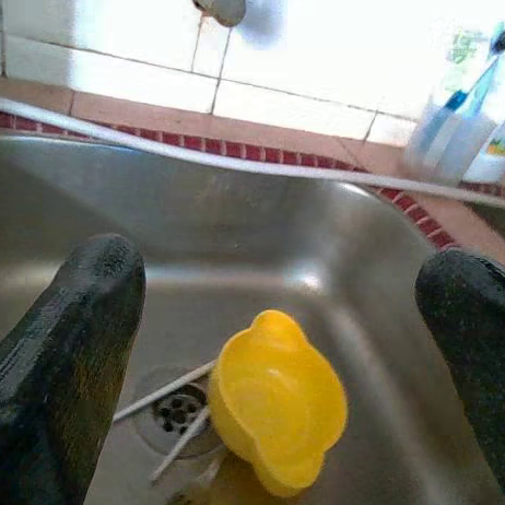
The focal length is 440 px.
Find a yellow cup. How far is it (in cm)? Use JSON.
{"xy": [277, 398], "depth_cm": 33.0}
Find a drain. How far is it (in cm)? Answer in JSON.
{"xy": [176, 409], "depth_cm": 35.0}
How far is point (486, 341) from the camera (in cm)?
7.7
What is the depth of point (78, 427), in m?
0.067
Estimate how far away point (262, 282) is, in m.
0.464
